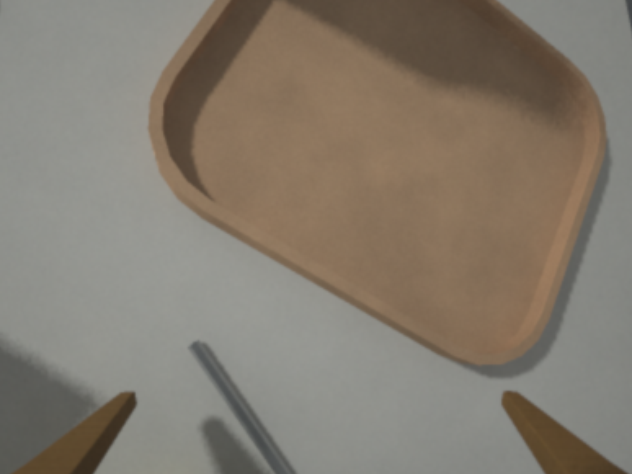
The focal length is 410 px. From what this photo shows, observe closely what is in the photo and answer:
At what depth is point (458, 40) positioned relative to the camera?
19.0 cm

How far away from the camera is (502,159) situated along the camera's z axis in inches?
7.20

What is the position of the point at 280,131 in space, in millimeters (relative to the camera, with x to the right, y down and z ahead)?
(-13, -37, 155)

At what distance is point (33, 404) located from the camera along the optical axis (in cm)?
11.6

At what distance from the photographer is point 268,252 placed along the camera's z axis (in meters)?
0.14

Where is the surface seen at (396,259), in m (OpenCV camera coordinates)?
(0.031, 0.009, 0.157)

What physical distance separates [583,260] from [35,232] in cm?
21.7

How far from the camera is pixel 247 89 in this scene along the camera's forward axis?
156 mm

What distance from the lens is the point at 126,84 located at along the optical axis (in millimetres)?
147

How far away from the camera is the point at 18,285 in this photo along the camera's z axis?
12.3 cm

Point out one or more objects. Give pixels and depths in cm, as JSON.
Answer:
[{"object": "tray", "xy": [384, 129], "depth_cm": 16.9}]

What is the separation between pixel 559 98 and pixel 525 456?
16.1cm

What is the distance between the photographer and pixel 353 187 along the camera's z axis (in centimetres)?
15.9
